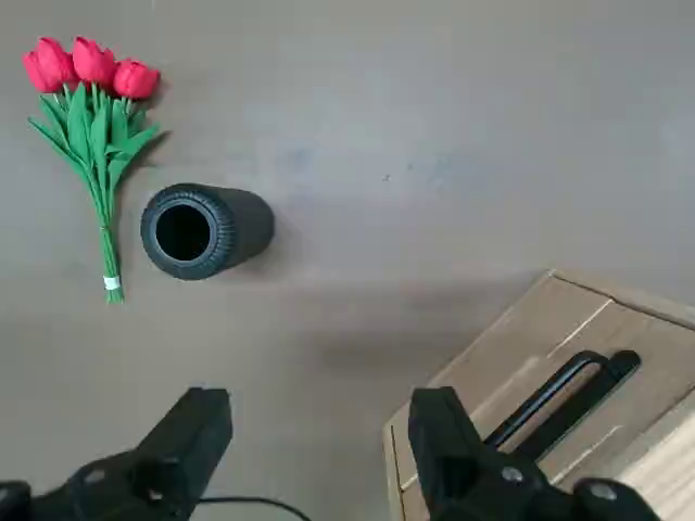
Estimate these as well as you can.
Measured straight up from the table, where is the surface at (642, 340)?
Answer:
about 237 mm
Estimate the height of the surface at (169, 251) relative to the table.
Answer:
about 192 mm
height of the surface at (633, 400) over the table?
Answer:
about 282 mm
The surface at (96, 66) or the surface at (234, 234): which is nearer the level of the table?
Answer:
the surface at (96, 66)
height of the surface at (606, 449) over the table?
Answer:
about 300 mm
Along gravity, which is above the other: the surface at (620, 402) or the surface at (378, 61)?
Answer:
the surface at (620, 402)
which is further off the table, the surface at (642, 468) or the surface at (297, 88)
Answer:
the surface at (642, 468)
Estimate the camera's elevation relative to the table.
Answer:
about 585 mm
